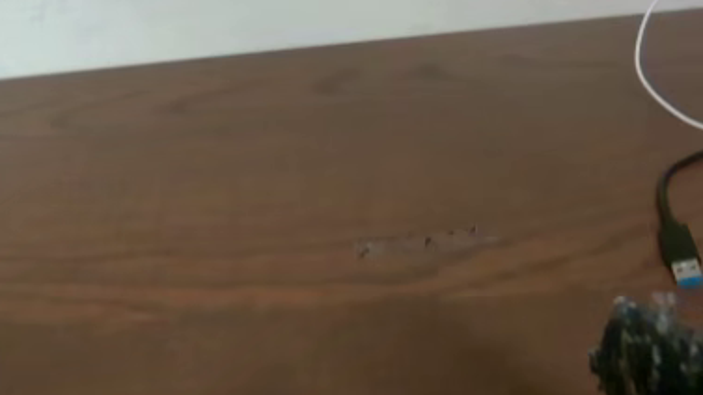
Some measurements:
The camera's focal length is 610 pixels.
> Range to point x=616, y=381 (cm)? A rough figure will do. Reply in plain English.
The depth of point x=616, y=381 is 10 cm.
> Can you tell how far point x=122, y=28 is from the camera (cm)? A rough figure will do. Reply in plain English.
In camera coordinates, point x=122, y=28 has a depth of 58 cm.
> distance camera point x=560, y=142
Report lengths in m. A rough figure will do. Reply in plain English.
In camera coordinates, point x=560, y=142 has a depth of 0.44 m.
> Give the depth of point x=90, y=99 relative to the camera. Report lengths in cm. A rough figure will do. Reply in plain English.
Point x=90, y=99 is at a depth of 55 cm.
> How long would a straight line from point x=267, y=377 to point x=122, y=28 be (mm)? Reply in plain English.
In the real scene, point x=267, y=377 and point x=122, y=28 are separated by 428 mm, point to point.
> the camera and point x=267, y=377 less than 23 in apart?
Yes.
